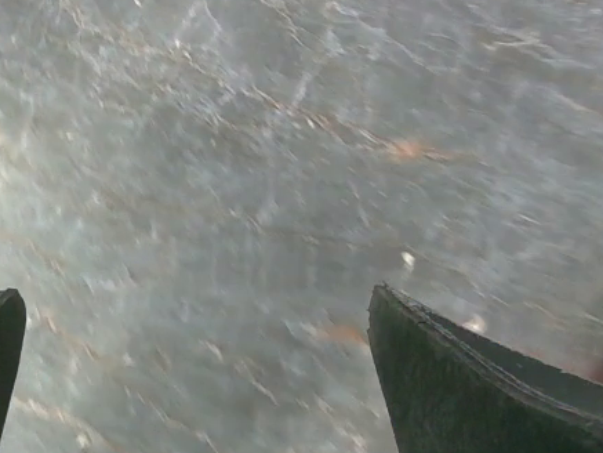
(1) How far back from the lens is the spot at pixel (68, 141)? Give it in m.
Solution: The camera is 0.288 metres from the spot at pixel (68, 141).
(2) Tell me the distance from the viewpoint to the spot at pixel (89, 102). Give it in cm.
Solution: It's about 29.1 centimetres away.
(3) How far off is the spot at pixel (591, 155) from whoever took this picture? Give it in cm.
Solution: Depth: 34.1 centimetres.
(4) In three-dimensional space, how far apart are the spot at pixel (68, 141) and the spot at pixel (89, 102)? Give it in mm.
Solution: Roughly 23 millimetres in a straight line.
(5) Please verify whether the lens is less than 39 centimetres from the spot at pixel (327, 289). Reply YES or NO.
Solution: YES
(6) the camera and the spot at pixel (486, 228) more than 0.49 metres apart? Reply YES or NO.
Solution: NO
